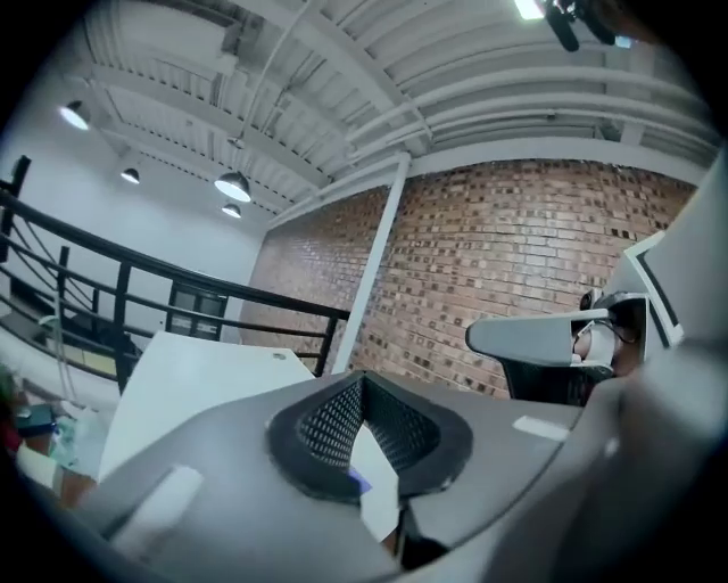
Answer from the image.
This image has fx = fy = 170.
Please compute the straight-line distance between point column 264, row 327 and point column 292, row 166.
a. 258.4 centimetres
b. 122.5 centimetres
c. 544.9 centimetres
a
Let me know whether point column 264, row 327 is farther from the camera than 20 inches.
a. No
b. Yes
b
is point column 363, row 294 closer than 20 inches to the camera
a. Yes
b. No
b
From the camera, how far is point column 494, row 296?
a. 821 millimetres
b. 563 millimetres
a
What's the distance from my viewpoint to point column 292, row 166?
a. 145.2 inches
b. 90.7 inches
b
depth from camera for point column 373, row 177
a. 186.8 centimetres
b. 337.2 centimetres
a
